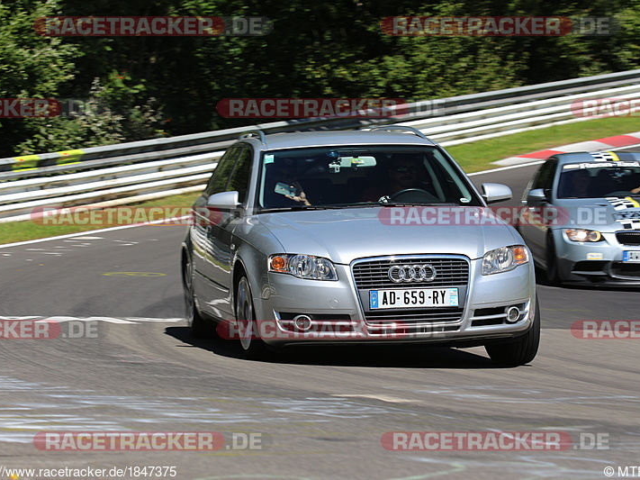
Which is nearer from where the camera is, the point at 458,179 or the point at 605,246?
the point at 458,179

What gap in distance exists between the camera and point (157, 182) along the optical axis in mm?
39643

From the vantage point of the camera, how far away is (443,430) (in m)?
9.99

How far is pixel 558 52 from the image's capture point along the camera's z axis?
214 ft

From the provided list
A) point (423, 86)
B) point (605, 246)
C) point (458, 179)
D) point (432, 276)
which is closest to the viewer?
point (432, 276)

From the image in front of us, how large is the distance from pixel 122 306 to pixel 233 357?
5817 millimetres

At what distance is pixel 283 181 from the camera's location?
633 inches

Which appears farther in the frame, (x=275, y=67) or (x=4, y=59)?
(x=275, y=67)

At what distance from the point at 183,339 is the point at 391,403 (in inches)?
246

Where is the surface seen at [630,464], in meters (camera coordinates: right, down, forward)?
(1.25, 0.90, 8.77)

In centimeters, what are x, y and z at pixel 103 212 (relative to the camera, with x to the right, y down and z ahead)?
(-371, -46, 3727)

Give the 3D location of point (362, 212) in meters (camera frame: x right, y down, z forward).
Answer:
(0.29, -0.19, 15.18)

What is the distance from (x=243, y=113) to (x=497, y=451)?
49.9 m

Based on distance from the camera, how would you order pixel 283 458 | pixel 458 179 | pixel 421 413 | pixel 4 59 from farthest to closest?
pixel 4 59
pixel 458 179
pixel 421 413
pixel 283 458

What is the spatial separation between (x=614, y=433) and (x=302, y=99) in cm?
5059

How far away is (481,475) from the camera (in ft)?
27.7

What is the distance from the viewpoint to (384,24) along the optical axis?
60678 mm

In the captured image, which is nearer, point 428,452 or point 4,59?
point 428,452

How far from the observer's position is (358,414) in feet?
35.2

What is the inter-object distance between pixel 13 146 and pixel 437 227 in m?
34.2

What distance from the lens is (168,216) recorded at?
36485mm

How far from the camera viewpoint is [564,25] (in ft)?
211

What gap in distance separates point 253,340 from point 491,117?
35.2 meters
